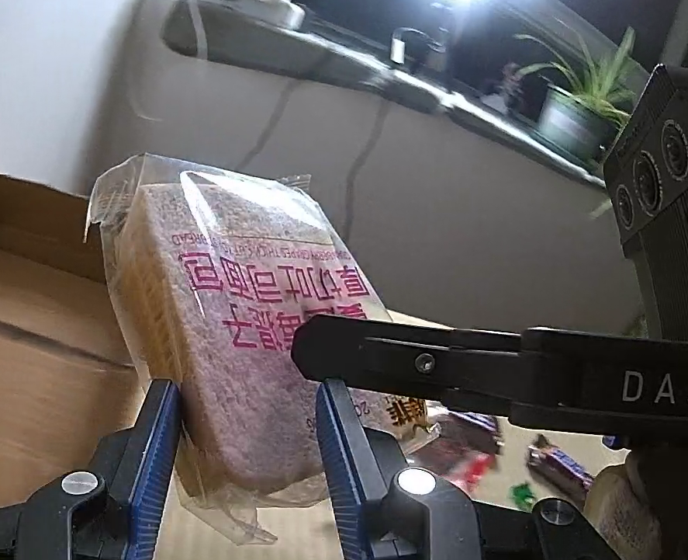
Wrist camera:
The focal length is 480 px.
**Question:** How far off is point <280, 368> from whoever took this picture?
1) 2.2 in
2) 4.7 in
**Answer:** 2) 4.7 in

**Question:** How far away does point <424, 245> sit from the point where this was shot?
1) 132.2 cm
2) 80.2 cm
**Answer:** 2) 80.2 cm

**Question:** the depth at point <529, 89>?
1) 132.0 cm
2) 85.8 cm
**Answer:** 1) 132.0 cm

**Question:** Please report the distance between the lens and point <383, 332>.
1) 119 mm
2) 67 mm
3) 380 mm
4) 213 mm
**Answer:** 1) 119 mm

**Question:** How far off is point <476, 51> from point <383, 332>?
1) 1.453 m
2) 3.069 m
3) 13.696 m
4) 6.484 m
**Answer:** 1) 1.453 m

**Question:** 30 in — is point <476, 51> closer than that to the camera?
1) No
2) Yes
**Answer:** 1) No

